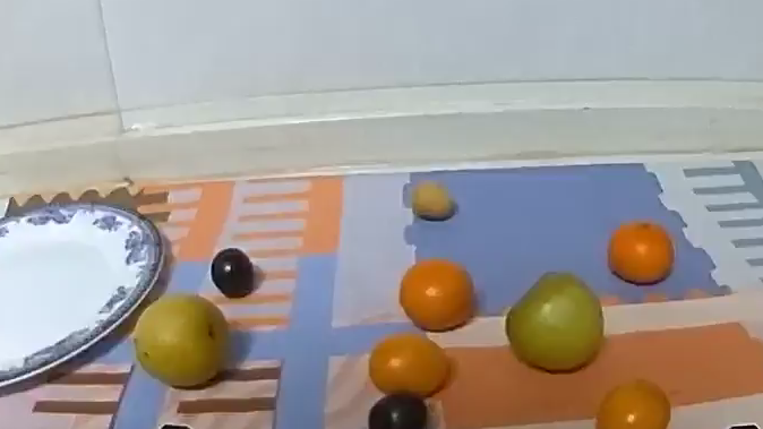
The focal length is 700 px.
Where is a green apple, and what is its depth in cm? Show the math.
Position in the image: (558, 322)
Edge pixels: (523, 360), (591, 292)
Size in the image = √((591 - 523)² + (360 - 292)²) = 96 px
Actual size ≈ 4.8 cm
Depth = focal length × actual size / size in the image = 700 × 4.8 / 96 = 35.0 cm
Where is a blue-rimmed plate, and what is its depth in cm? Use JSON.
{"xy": [10, 301], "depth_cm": 40.1}
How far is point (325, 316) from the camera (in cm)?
39.7
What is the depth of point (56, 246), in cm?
45.8
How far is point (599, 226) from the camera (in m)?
0.481
